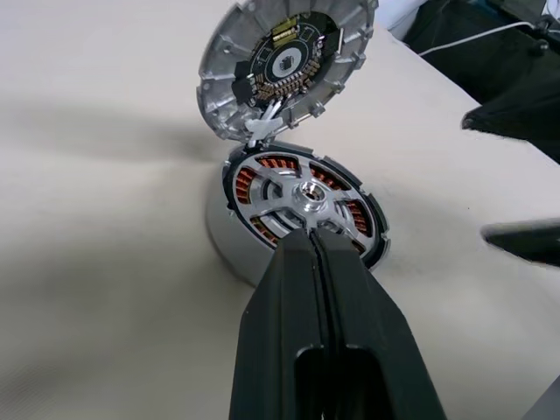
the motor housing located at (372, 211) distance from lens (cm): 19.3
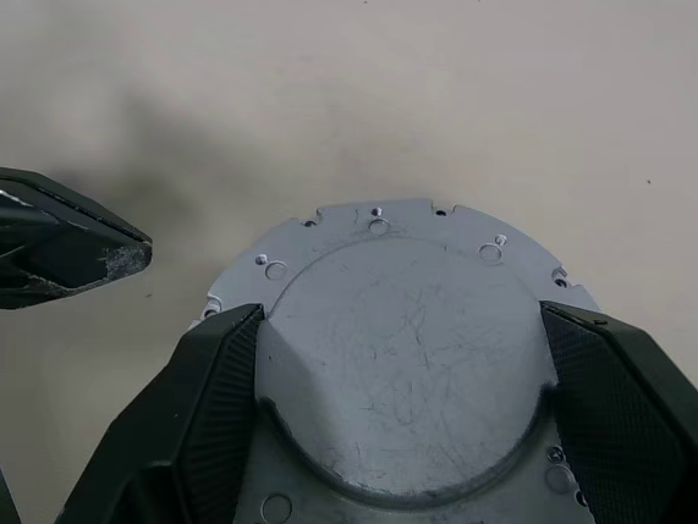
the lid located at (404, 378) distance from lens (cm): 8.9
